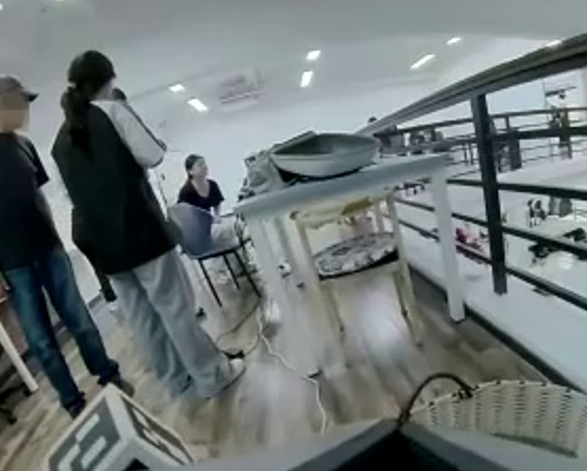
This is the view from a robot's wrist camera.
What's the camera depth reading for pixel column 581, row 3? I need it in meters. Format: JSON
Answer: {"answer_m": 2.95}
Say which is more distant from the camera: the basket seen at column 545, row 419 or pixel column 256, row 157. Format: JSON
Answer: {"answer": "pixel column 256, row 157"}
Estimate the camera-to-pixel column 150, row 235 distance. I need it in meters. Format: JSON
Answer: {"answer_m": 1.37}
